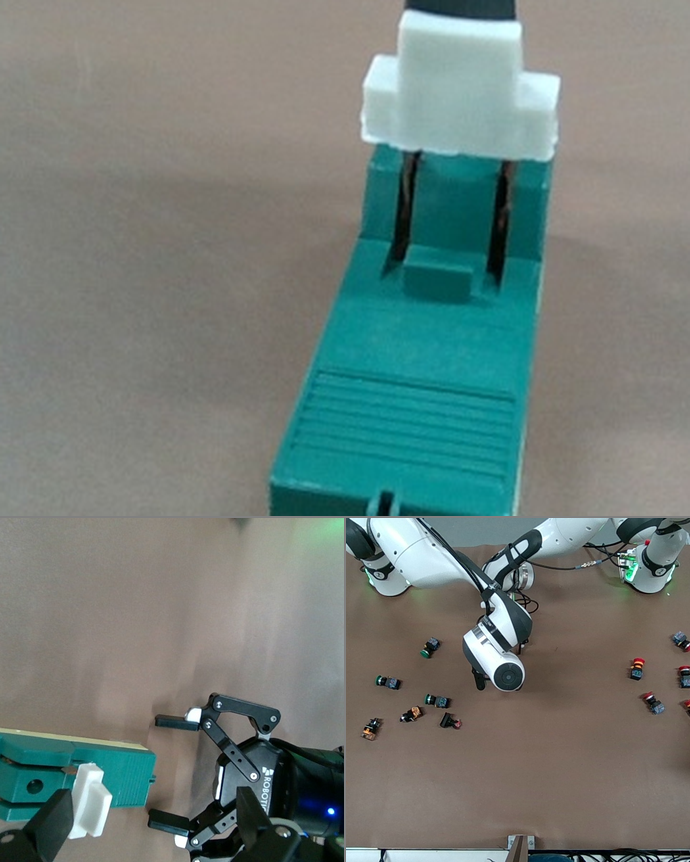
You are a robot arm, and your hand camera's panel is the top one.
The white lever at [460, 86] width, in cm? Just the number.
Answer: 2.7
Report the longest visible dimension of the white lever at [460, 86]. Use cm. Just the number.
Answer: 4.1
